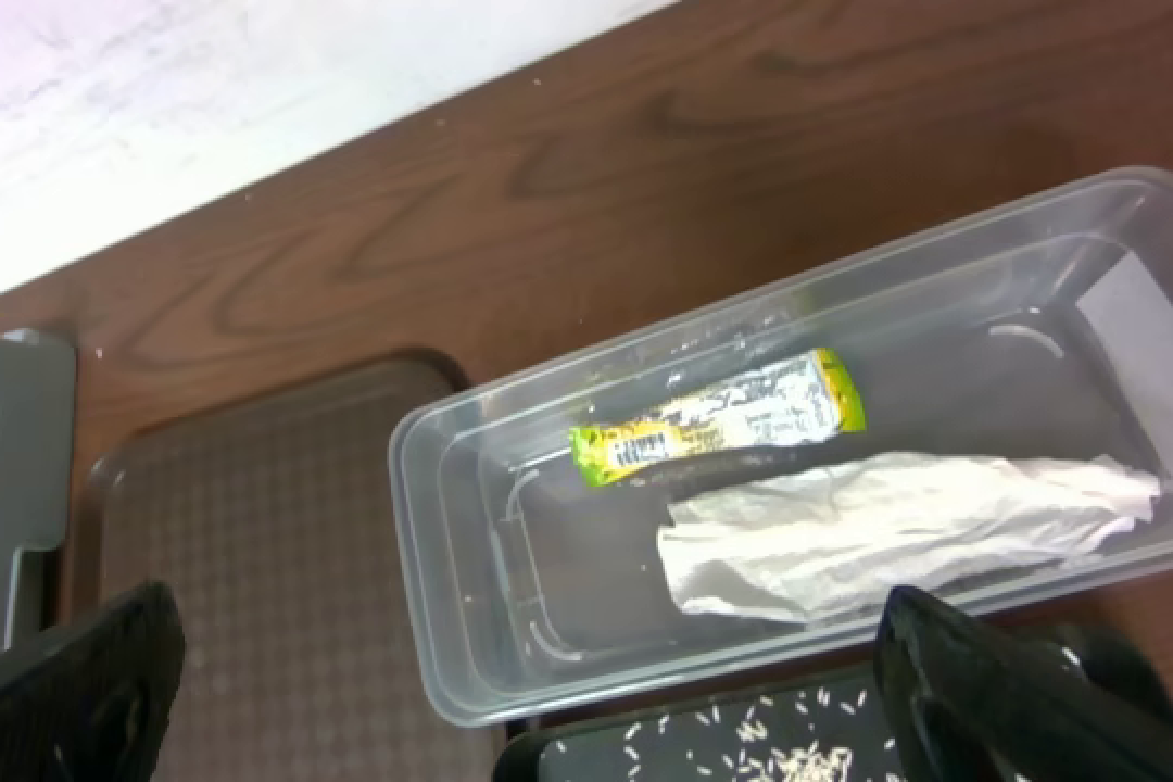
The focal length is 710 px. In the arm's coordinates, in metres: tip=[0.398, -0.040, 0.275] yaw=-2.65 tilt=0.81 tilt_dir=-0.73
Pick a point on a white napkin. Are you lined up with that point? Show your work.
White napkin: pixel (789, 550)
Where the gripper would land if lowered vertically: (715, 630)
Offset right in the picture ≈ 0.037 m
Offset up in the picture ≈ 0.036 m
Picture right, in the arm's axes = (cos(yaw), sin(yaw)) = (cos(-2.65), sin(-2.65)) = (-0.882, -0.472)
Picture up, in the arm's axes = (-sin(yaw), cos(yaw)) = (0.472, -0.882)
Move = offset right × picture right + offset up × picture up = 0.037 × (-0.882, -0.472) + 0.036 × (0.472, -0.882) = (-0.016, -0.049) m
New position = tip + move = (0.398, -0.040) + (-0.016, -0.049) = (0.382, -0.089) m
Distance to move = √((-0.016)² + (-0.049)²) = 0.052 m
Lined up (within 0.02 m)? 0.052 ≥ 0.02, so no
